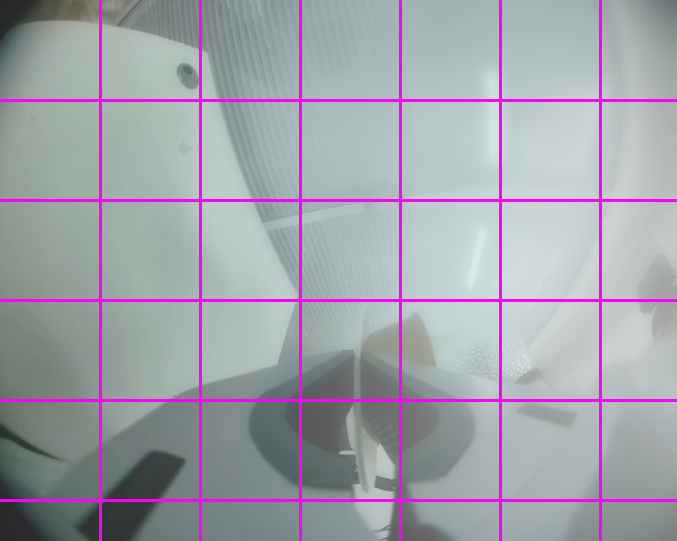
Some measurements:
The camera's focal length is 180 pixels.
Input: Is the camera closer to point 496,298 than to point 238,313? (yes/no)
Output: No
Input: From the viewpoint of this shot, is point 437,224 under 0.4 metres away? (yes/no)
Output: No
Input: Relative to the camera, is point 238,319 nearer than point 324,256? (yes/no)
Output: Yes
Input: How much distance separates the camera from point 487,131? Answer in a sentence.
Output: It's about 0.351 metres away.
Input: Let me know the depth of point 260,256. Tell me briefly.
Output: Depth: 0.487 metres.
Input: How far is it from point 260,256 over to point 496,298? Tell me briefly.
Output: Close to 1.110 metres.
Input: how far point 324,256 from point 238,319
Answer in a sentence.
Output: It's about 0.377 metres.
